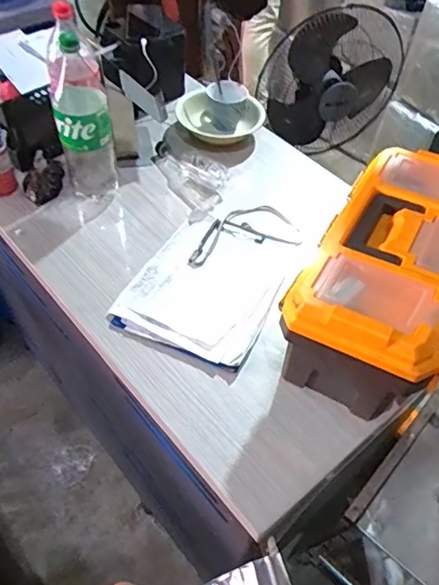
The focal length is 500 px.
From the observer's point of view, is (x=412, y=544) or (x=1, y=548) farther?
(x=1, y=548)

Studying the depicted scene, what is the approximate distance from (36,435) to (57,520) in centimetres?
31.7

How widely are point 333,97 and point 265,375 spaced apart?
857 millimetres

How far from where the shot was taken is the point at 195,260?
95.4cm

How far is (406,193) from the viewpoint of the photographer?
0.783 metres

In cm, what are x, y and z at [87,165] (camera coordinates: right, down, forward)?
(-28.9, -27.7, 111.6)

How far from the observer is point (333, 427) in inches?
29.38

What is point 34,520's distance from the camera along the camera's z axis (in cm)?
152.7

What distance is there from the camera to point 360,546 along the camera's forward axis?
1.451 m

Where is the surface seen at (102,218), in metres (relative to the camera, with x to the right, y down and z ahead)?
(-0.245, -0.154, 1.057)

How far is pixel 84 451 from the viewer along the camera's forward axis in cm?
162.4

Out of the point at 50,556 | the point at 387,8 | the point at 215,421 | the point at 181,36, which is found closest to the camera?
the point at 215,421

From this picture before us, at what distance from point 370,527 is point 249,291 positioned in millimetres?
517

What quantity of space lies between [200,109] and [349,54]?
46.1 cm

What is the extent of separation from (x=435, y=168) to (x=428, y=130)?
1744 millimetres

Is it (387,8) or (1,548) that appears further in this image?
(387,8)

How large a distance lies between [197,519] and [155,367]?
87.3cm

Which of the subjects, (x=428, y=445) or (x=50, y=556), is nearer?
(x=428, y=445)

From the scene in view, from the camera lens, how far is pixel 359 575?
56.63 inches

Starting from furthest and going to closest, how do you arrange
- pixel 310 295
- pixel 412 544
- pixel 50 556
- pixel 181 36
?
1. pixel 50 556
2. pixel 181 36
3. pixel 412 544
4. pixel 310 295

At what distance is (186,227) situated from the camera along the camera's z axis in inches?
40.26

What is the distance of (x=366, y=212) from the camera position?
2.543 ft

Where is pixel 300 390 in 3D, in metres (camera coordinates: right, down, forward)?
(0.130, 0.156, 0.782)
